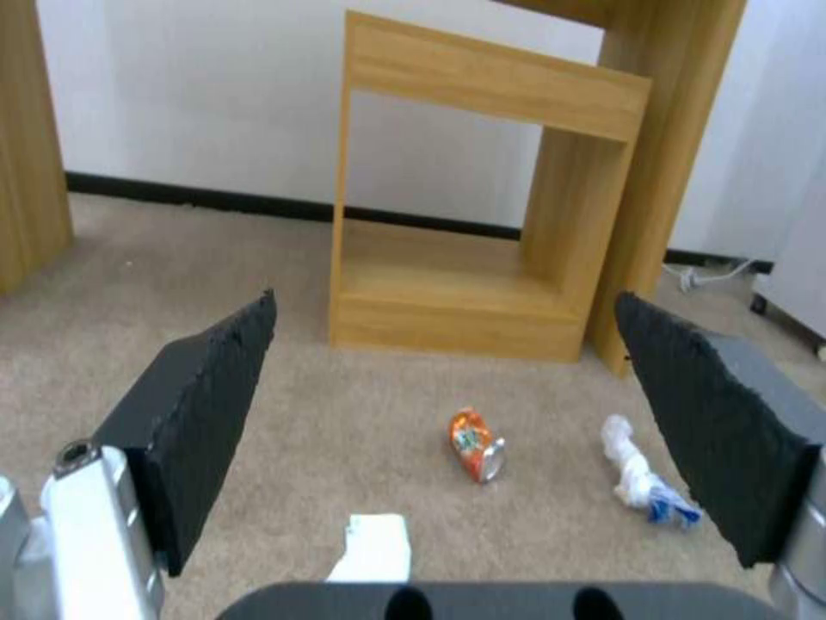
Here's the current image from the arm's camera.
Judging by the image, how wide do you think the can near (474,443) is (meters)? Just about 0.065 m.
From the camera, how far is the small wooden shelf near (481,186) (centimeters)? About 141.8 cm.
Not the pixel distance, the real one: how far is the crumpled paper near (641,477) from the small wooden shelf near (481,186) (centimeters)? Close to 92.4 cm.
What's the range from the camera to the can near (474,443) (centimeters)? I'd say 67.9 cm.
